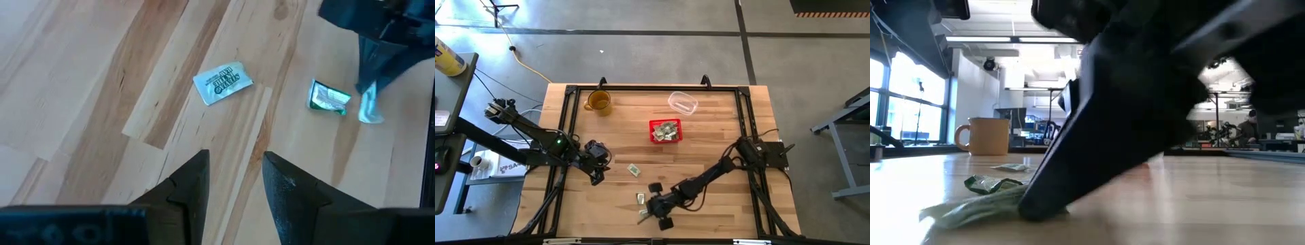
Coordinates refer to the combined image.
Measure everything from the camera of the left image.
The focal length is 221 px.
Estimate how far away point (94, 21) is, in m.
0.227
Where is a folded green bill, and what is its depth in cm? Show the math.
Location: (329, 98)
Edge pixels: (308, 92), (346, 104)
Span in the image = √((346 - 308)² + (104 - 92)²) = 40 px
Real span ≈ 5.0 cm
Distance = focal length · real span / span in the image = 221 · 5.0 / 40 = 27.6 cm
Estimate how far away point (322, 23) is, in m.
0.295
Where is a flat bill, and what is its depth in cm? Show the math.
Location: (222, 82)
Edge pixels: (198, 92), (244, 70)
Span in the image = √((244 - 198)² + (92 - 70)²) = 51 px
Real span ≈ 6.0 cm
Distance = focal length · real span / span in the image = 221 · 6.0 / 51 = 26.0 cm
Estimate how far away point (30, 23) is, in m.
0.213
